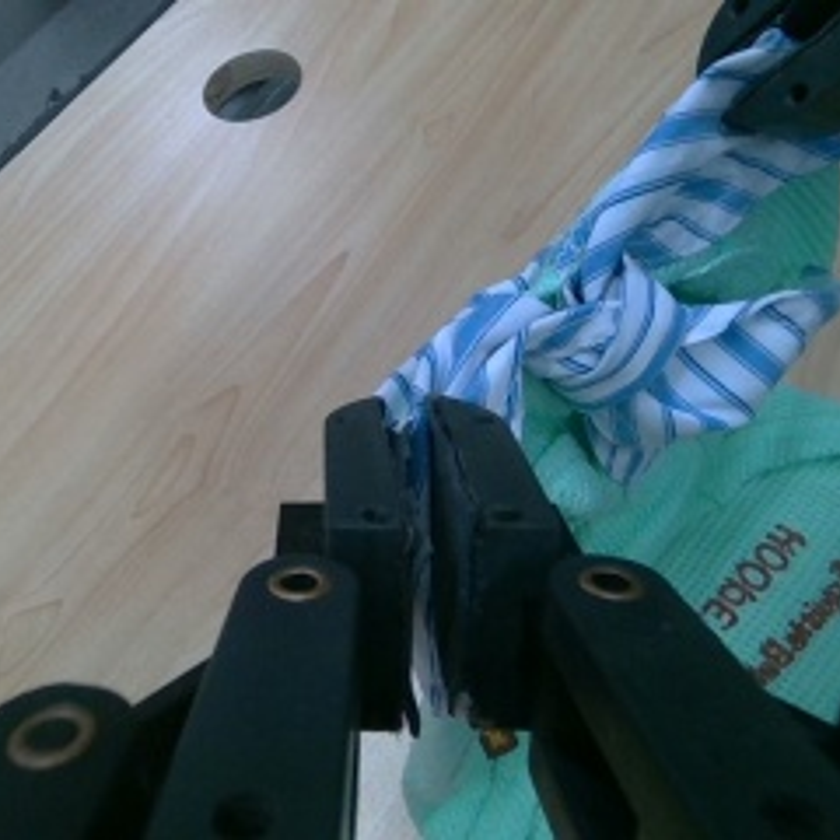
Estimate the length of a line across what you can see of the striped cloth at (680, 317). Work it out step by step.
True span ≈ 3.9 cm
Endpoints: (581, 216), (762, 401)
Span in the image = sqrt((762 - 581)^2 + (401 - 216)^2) = 259 px
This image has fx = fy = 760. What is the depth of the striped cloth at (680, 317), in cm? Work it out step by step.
Depth = focal length * true span / span in the image = 760 * 3.9 / 259 = 11.4 cm
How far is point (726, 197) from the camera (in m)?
0.132
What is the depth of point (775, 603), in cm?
21.3
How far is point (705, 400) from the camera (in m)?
0.114
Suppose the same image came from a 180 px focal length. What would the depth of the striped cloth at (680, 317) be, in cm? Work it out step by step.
Depth = focal length * true span / span in the image = 180 * 3.9 / 259 = 2.7 cm
